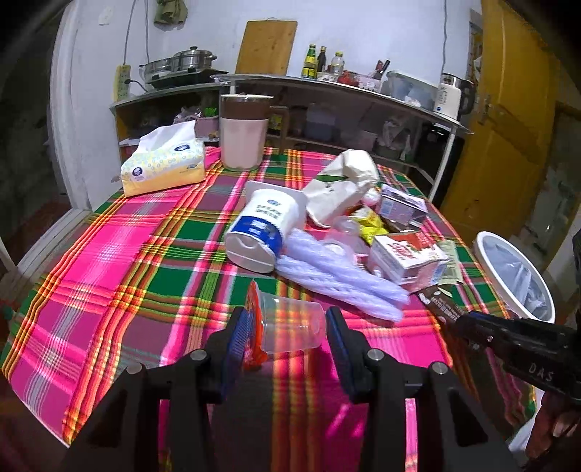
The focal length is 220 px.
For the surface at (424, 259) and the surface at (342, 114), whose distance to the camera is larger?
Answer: The surface at (342, 114), by depth.
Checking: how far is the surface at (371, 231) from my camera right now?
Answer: Somewhere near 24.7 cm.
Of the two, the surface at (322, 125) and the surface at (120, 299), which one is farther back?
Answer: Looks like the surface at (322, 125).
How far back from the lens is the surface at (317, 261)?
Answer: Looks like 17.8 cm.
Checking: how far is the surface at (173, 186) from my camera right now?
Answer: About 29.9 cm from the camera.
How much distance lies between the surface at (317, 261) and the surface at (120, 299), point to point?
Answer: roughly 17.4 cm
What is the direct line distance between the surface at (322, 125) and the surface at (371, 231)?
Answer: roughly 105.6 cm
